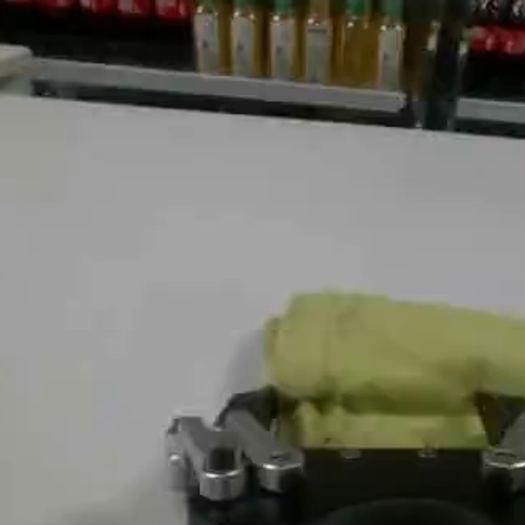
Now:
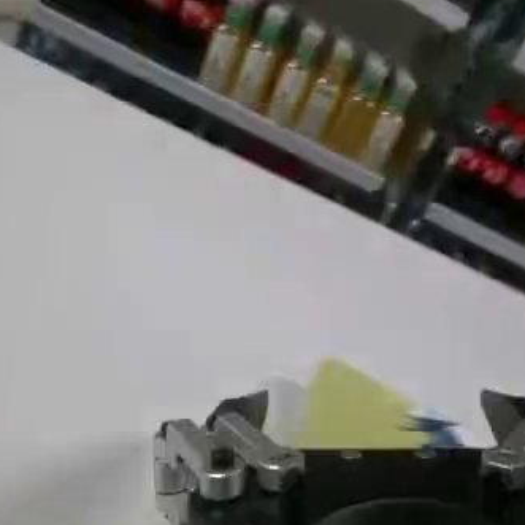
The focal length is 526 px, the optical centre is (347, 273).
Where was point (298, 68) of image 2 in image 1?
[284, 18]
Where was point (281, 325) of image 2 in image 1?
[328, 242]
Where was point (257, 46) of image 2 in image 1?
[239, 13]
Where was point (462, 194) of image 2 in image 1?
[489, 77]
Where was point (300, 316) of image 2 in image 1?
[344, 229]
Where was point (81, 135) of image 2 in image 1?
[100, 145]
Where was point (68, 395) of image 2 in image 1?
[149, 347]
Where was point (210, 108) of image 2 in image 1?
[219, 92]
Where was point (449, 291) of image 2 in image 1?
[493, 166]
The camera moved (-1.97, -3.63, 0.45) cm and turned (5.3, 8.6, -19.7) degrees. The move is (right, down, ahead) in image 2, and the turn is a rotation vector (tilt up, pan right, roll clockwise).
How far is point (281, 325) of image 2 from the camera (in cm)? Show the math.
In image 1: (328, 242)
Lens distortion: small
Without the rotation = (328, 242) rotated by (-5.3, -8.6, 19.7) degrees = (253, 271)
Parallax in y = 271 - 325 = -54 px
Pixels from centre = 271 - 273 = -2 px
Depth = (focal length * move down - pixels from centre * move ahead) / parallax = (526 * (-3.63) - (-2) * 0.45) / (-54) = (-1909.38 - (-0.9)) / (-54) = -1908.48 / (-54) = 35.3 cm
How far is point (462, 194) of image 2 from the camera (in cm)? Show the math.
In image 1: (489, 77)
Lens distortion: small
Without the rotation = (489, 77) rotated by (-5.3, -8.6, 19.7) degrees = (452, 178)
Parallax in y = 178 - 194 = -16 px
Pixels from centre = 178 - 273 = -95 px
Depth = (focal length * move down - pixels from centre * move ahead) / parallax = (526 * (-3.63) - (-95) * 0.45) / (-16) = (-1909.38 - (-42.75)) / (-16) = -1866.63 / (-16) = 116.7 cm
